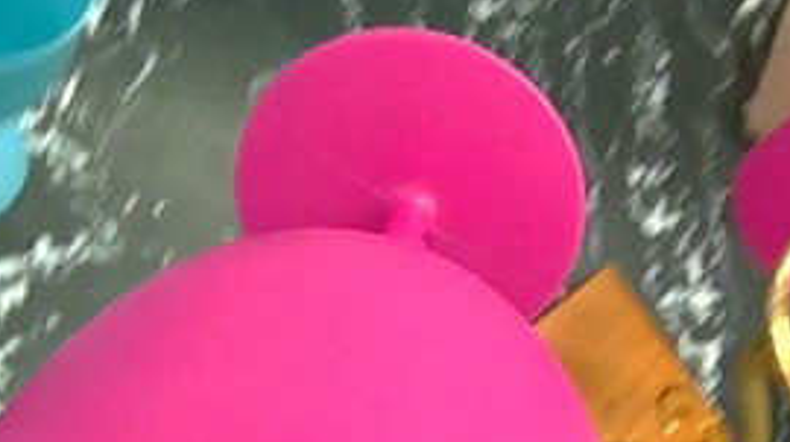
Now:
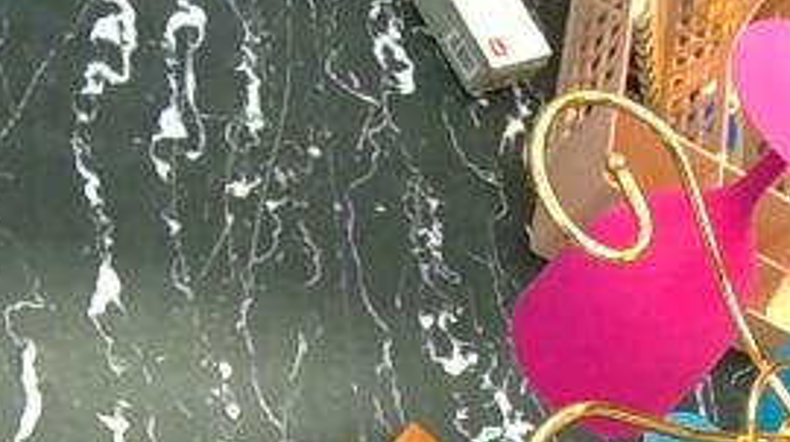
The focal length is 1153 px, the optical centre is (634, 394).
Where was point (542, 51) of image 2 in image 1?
out of view
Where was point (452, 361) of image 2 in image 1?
[651, 220]
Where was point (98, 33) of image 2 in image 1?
out of view
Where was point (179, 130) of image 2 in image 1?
out of view
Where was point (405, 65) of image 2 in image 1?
out of view
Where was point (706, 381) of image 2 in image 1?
out of view
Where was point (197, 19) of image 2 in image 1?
out of view
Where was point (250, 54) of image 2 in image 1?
out of view
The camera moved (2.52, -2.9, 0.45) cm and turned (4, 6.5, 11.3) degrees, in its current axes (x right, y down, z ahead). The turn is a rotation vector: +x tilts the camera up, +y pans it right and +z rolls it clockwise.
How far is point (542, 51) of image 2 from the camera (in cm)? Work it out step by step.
In image 1: out of view, so can't triangulate
Depth by eye: about 75.4 cm
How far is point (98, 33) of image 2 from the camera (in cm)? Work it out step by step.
In image 1: out of view, so can't triangulate
Depth by eye: about 60.8 cm
